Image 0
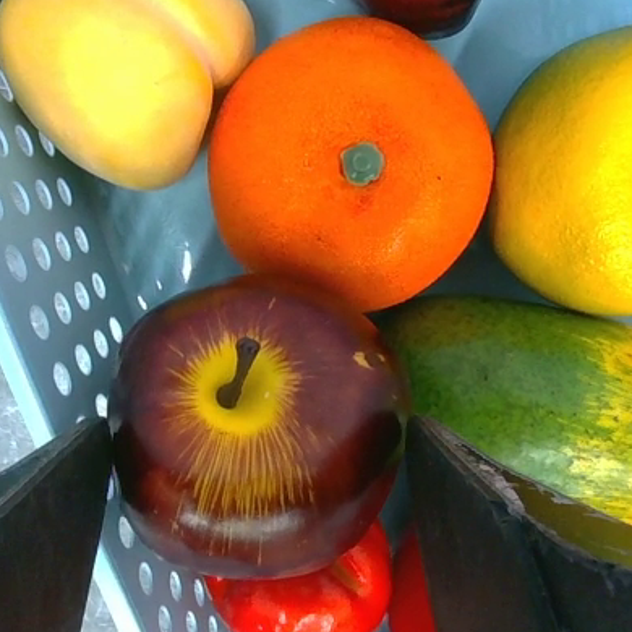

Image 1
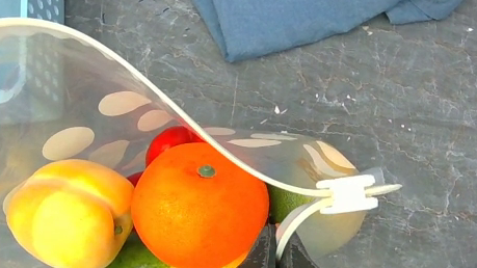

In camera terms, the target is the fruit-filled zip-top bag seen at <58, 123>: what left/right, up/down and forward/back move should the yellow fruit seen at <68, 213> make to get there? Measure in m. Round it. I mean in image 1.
0.00 m to the left, 0.05 m up and 0.00 m back
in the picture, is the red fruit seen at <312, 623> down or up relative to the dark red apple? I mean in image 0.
down
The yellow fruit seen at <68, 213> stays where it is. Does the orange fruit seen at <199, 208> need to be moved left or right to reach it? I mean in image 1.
left
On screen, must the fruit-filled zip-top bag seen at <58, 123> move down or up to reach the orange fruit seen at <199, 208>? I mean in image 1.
down
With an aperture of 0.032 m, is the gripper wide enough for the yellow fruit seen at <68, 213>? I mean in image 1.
no
